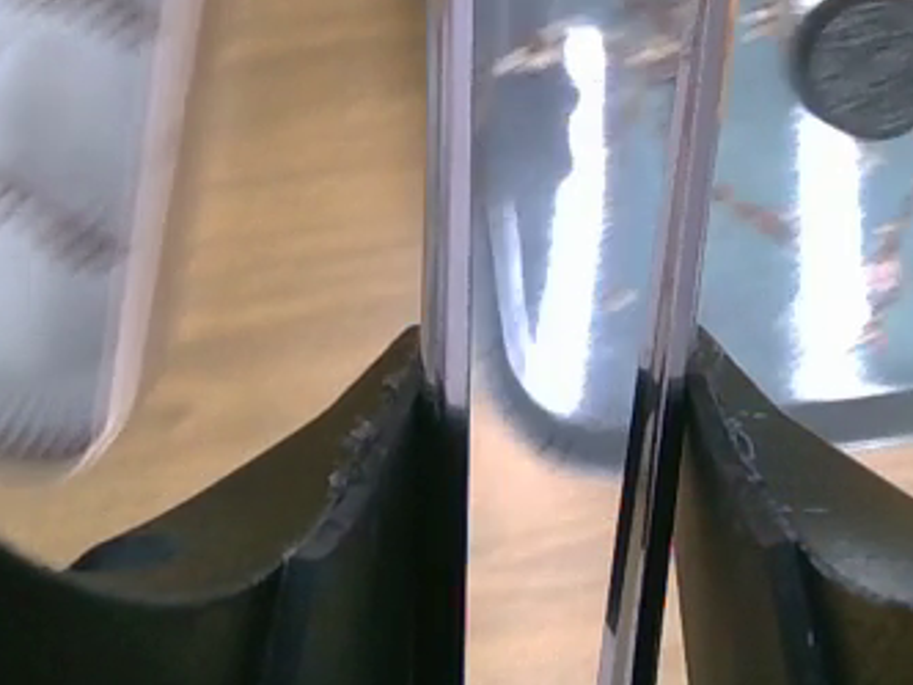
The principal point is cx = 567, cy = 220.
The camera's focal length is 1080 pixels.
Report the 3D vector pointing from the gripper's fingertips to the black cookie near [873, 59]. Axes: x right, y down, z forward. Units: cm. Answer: (9.3, -6.6, 17.1)
